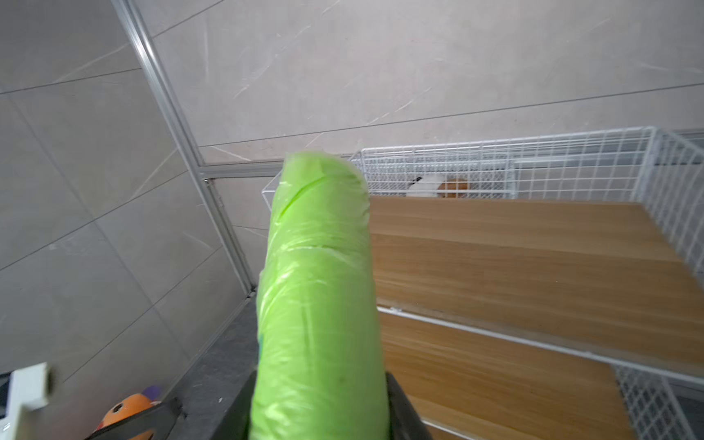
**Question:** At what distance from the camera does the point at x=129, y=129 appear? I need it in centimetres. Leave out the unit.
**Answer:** 61.5

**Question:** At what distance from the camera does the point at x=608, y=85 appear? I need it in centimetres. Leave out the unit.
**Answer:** 39.1

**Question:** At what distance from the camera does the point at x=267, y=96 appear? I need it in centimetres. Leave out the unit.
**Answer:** 58.9

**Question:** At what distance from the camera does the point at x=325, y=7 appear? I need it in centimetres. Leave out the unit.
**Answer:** 46.3

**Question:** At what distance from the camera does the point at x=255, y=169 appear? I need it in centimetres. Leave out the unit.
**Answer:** 69.3

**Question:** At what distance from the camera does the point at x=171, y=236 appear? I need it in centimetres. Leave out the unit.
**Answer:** 71.6

